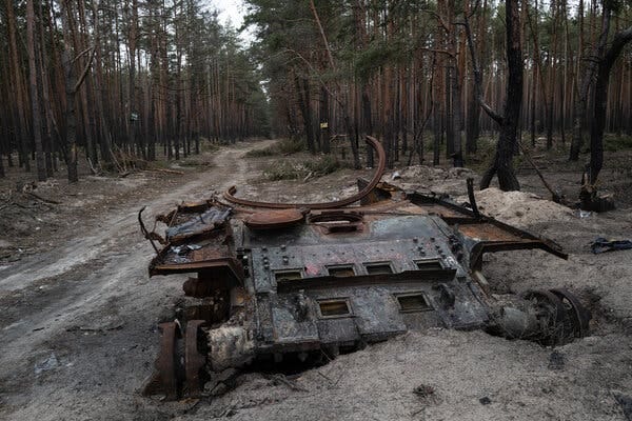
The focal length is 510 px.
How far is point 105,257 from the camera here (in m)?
8.95

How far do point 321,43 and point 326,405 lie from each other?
22016 millimetres

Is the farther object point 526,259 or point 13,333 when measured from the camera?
point 526,259

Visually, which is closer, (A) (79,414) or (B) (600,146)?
(A) (79,414)

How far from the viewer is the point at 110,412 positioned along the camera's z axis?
3561mm

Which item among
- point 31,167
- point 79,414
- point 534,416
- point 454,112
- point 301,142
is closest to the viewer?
point 534,416

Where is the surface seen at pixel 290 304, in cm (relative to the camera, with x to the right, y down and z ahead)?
(-20, 73, 393)

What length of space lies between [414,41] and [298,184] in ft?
23.5

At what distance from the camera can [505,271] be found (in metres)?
6.53

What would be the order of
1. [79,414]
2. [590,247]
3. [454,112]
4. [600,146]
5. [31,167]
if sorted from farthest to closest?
[31,167], [454,112], [600,146], [590,247], [79,414]

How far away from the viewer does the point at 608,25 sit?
14086 millimetres

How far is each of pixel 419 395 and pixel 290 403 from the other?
782 millimetres

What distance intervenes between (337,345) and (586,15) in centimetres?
3426

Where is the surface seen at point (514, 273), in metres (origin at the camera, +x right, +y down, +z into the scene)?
(2.49, 0.78, 6.38)

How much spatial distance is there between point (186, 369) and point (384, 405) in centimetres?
138

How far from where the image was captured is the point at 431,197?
655 cm

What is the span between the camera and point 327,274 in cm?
426

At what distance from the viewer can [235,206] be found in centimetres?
584

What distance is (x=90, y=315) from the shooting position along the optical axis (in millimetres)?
6000

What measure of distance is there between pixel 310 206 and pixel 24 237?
7.66 meters

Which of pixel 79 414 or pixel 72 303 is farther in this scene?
pixel 72 303

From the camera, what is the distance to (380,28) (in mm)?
21719

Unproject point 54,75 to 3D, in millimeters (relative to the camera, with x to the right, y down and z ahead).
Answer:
(-13306, -6881, 25891)
